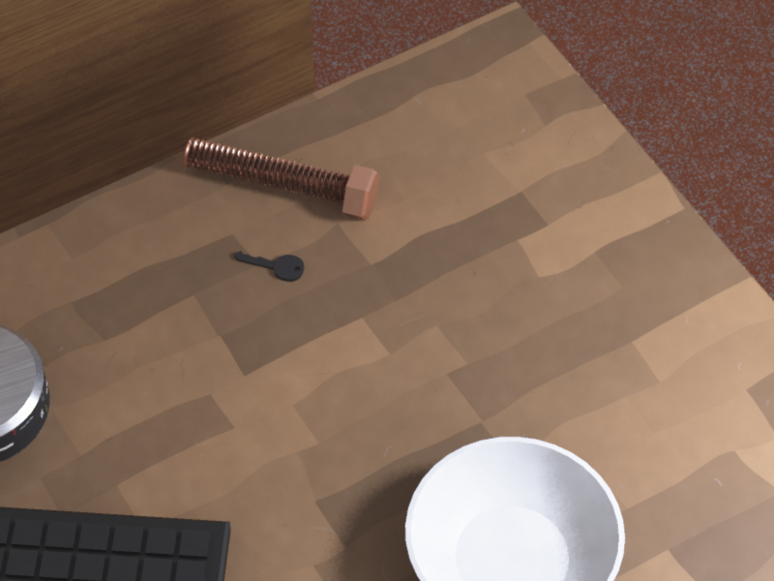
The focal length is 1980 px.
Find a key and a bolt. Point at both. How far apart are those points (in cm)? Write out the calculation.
Key: pixel (279, 265), depth ≈ 124.2 cm
Bolt: pixel (288, 175), depth ≈ 125.8 cm
Offset across the image ≈ 5.8 cm
Depth offset = 125.8 − 124.2 = 1.6 cm
Straight-line distance = √(offset across the image² + depth offset²) = √(5.8² + 1.6²) = 6.0 cm
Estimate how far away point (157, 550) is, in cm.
111.3
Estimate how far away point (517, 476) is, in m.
1.144
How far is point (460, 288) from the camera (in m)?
1.237
